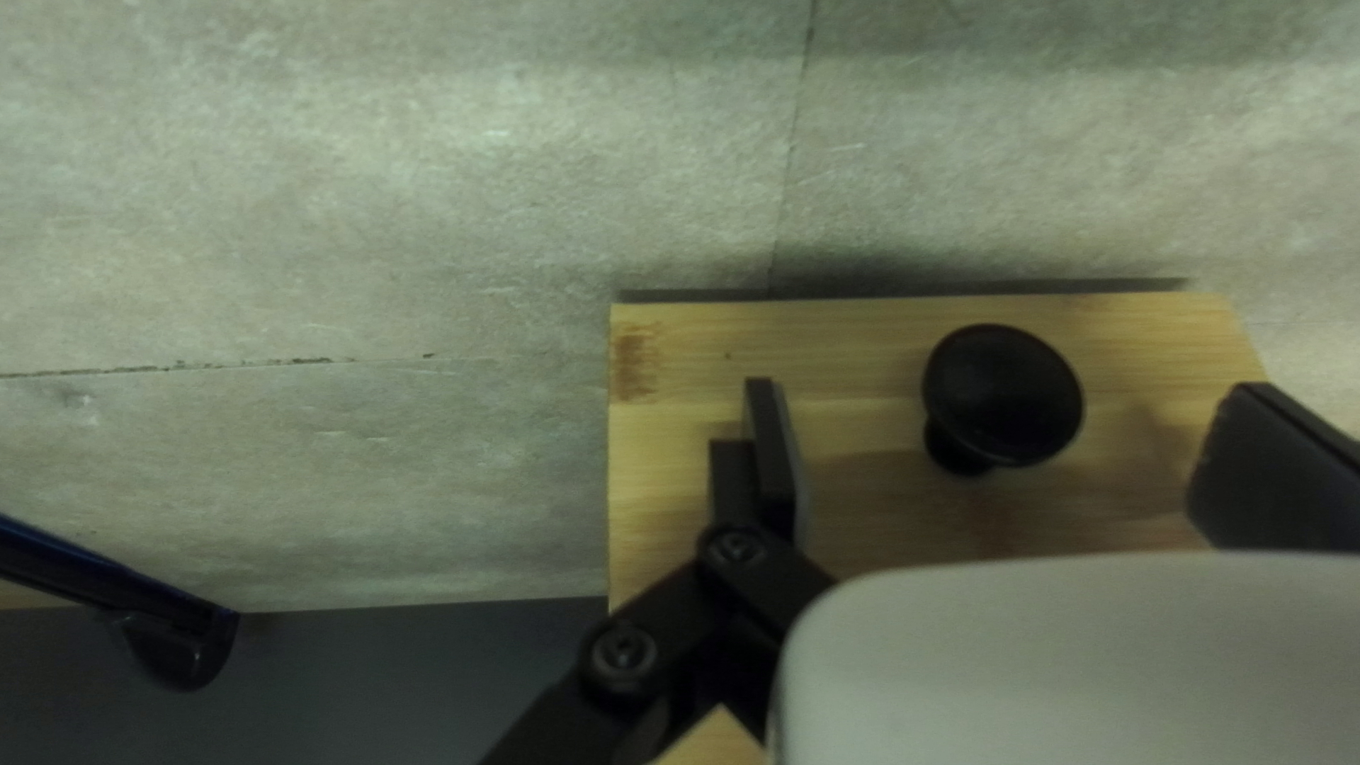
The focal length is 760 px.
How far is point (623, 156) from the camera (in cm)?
15.1
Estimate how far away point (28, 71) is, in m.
0.13
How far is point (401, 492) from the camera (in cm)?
31.0
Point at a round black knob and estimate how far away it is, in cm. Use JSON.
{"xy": [999, 386], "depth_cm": 15.9}
